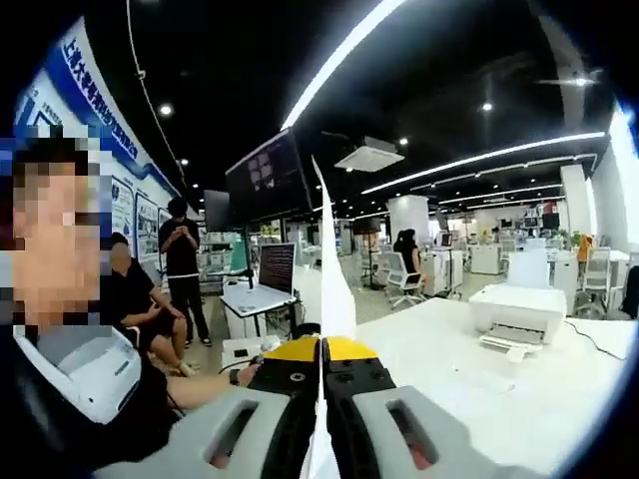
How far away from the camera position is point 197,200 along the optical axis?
15.975 feet

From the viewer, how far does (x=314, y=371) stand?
2.99 inches

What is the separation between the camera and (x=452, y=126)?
2386 mm

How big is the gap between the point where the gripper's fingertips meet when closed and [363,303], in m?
3.66

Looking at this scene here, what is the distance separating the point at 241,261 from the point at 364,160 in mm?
2717

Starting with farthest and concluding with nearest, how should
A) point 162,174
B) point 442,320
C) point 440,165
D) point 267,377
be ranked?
1. point 440,165
2. point 162,174
3. point 442,320
4. point 267,377

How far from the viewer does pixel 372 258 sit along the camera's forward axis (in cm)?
471.9

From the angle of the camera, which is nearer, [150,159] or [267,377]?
[267,377]

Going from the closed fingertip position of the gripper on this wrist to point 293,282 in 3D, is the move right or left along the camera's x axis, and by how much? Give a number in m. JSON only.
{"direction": "left", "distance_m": 0.126}

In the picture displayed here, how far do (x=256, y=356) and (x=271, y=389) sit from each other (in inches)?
25.74

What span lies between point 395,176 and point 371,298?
9.513ft

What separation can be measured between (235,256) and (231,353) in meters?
1.04

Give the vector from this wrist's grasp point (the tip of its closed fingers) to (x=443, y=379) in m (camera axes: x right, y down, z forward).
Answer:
(0.319, 0.313, 0.271)

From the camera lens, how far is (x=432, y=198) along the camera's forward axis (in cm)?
587.4

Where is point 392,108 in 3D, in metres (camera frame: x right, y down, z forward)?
(0.949, -1.756, 2.227)

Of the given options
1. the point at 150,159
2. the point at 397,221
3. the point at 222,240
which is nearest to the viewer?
the point at 150,159

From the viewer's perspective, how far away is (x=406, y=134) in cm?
283.8

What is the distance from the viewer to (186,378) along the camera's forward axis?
0.39 metres

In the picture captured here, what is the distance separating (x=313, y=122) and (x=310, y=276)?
6.930 ft

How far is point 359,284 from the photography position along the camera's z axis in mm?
4767

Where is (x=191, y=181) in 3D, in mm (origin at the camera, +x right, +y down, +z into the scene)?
(-3043, -1440, 4127)

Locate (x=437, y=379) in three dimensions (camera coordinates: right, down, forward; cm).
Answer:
(31.5, 36.9, 40.7)

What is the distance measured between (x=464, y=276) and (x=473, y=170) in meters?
2.63

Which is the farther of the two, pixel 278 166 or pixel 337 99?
pixel 337 99

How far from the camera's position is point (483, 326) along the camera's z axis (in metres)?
0.58

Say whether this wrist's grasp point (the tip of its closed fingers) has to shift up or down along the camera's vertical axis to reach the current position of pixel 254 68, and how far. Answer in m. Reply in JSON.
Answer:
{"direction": "up", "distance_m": 1.803}
